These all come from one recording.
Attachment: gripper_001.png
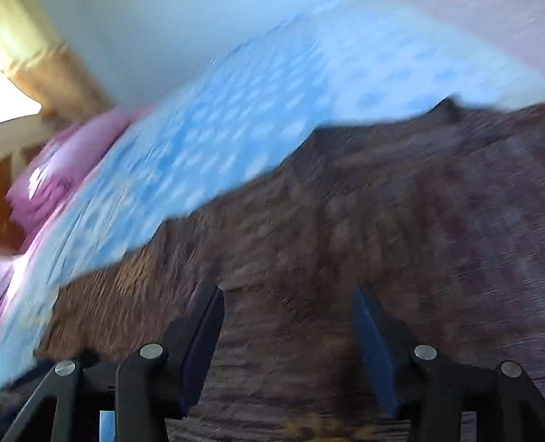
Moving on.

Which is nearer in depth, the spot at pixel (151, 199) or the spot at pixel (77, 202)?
spot at pixel (151, 199)
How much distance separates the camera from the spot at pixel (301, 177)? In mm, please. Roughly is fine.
220
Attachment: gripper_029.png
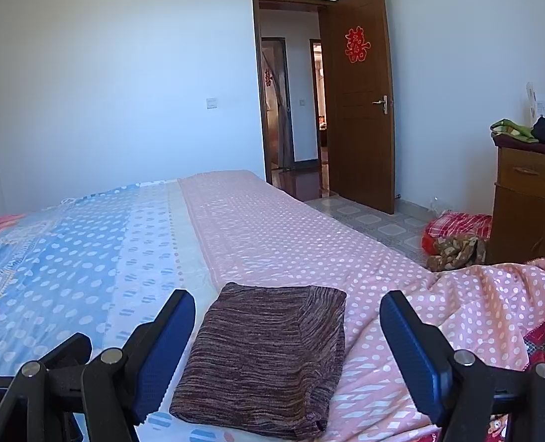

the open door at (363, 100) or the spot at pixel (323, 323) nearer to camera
spot at pixel (323, 323)
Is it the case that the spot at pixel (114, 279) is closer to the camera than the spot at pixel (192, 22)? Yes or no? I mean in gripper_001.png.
yes
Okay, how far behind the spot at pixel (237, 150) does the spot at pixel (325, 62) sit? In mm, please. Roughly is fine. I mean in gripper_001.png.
59
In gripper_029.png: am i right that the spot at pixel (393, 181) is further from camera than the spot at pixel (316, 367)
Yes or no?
yes
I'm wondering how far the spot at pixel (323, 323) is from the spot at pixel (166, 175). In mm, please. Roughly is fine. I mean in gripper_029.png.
2285
